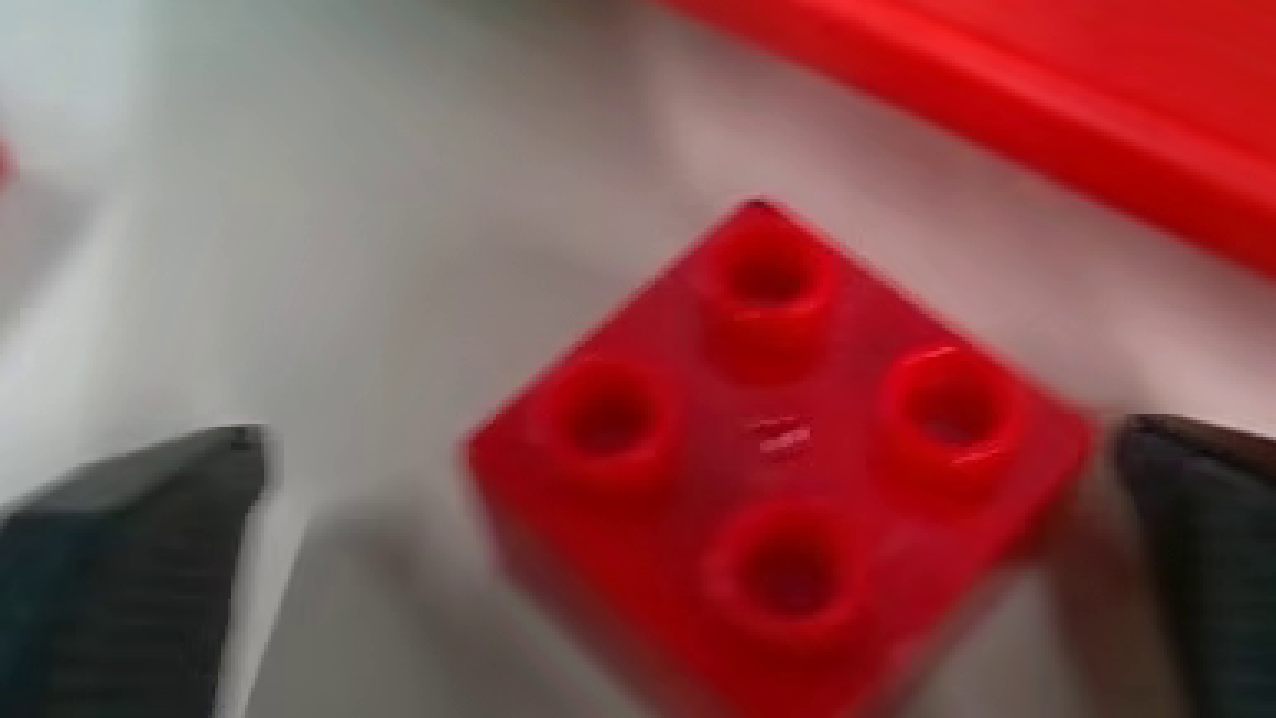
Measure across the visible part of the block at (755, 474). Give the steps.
Actual size ≈ 3.2 cm
Endpoints: (588, 336), (949, 636)
Size in pixels = √((949 - 588)² + (636 - 336)²) = 469 px
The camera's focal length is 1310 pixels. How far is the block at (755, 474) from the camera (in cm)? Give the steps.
Depth = focal length × actual size / size in pixels = 1310 × 3.2 / 469 = 8.9 cm
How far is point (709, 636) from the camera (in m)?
0.084
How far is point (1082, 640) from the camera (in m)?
0.100
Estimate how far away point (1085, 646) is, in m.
0.099
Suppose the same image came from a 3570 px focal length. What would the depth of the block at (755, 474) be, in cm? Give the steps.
Depth = focal length × actual size / size in pixels = 3570 × 3.2 / 469 = 24.4 cm
